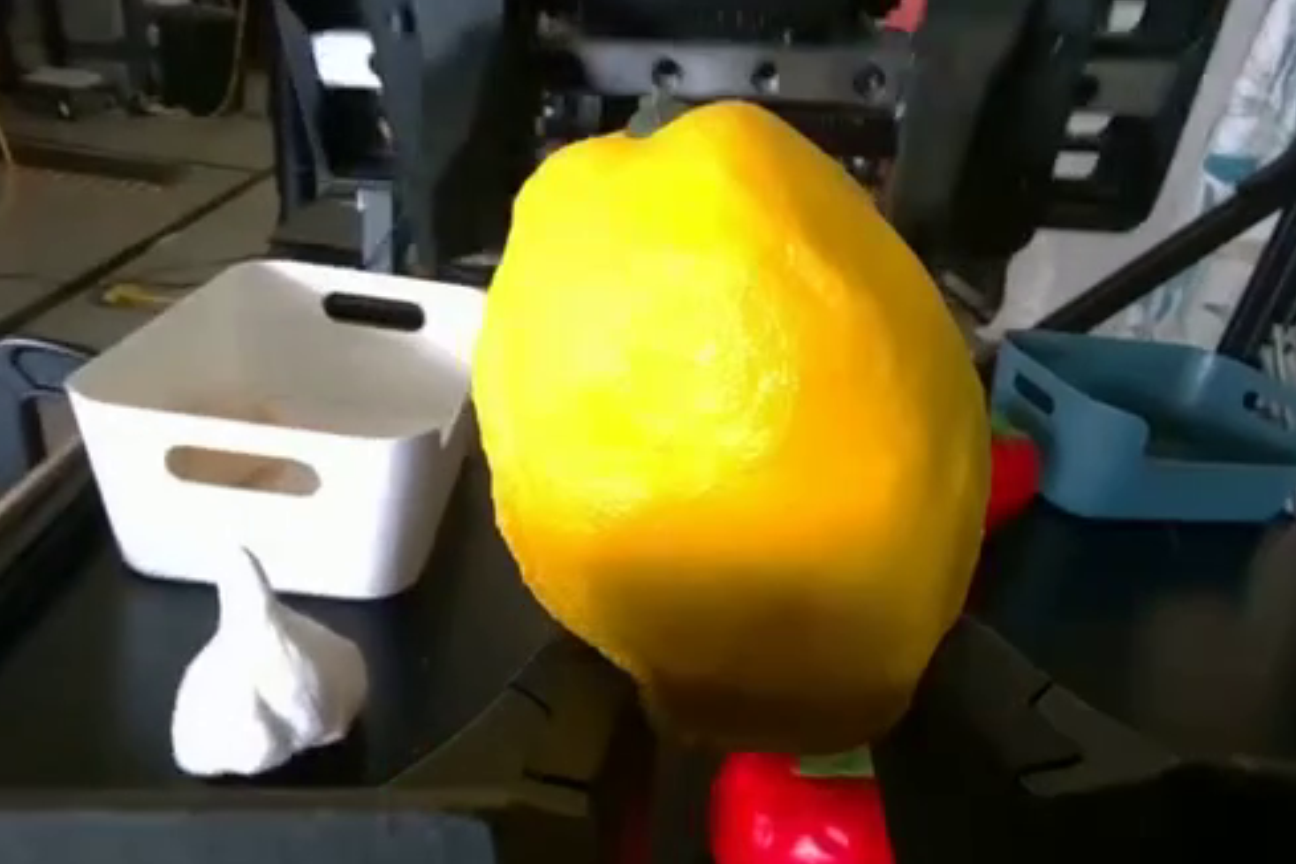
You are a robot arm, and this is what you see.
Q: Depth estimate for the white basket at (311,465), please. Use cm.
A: 32.9 cm.
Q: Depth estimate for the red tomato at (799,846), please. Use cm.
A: 23.1 cm.
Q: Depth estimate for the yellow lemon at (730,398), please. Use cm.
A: 6.6 cm.
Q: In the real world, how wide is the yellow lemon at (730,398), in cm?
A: 4.4 cm.
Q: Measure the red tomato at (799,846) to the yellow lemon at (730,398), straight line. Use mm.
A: 199 mm.
